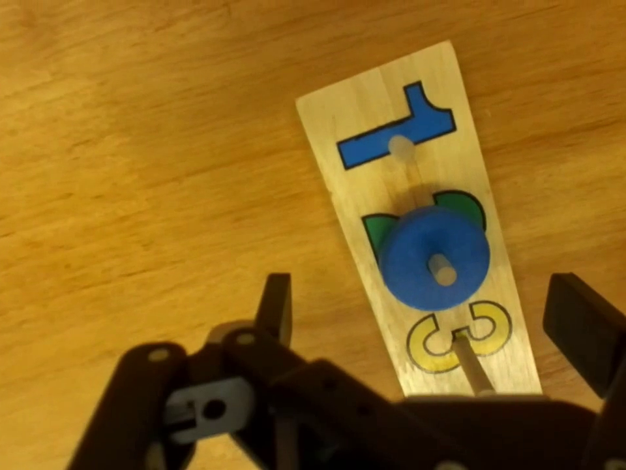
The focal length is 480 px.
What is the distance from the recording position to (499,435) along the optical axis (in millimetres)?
84

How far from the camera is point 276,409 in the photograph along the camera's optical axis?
9.4 cm

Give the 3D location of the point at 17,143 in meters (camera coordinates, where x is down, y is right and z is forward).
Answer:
(-0.031, -0.098, 0.165)

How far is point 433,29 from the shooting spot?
0.499 feet

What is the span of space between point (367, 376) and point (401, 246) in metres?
0.06

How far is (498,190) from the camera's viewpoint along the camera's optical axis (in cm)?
16.8

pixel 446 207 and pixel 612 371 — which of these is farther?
pixel 446 207

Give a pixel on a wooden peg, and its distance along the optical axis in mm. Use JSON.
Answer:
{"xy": [442, 270], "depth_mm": 150}

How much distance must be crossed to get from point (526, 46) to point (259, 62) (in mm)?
87

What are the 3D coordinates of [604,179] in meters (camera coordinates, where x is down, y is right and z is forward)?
(-0.020, 0.104, 0.166)

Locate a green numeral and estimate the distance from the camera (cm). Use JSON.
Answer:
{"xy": [462, 207], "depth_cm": 16.4}

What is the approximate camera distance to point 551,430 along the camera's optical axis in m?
0.09

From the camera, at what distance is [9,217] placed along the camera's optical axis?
0.568 feet

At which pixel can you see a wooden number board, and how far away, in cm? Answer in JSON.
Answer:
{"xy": [361, 189], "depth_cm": 16.3}

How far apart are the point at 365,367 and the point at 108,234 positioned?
10.9cm

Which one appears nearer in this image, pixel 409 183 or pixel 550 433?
pixel 550 433

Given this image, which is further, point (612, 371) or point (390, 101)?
point (390, 101)

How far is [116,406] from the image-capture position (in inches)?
3.59

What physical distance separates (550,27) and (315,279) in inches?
4.58

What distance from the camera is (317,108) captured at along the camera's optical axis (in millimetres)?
156
